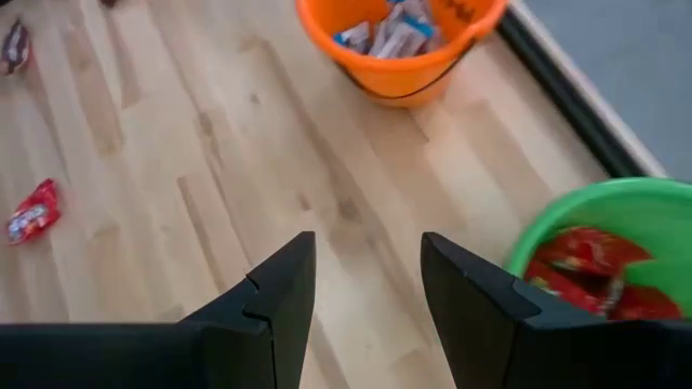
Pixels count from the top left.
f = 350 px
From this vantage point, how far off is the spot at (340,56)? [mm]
About 269 mm
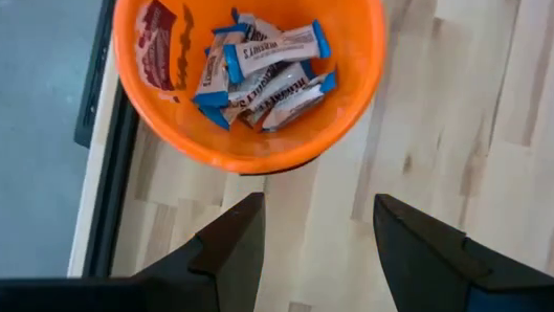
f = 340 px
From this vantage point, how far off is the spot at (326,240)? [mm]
About 352 mm
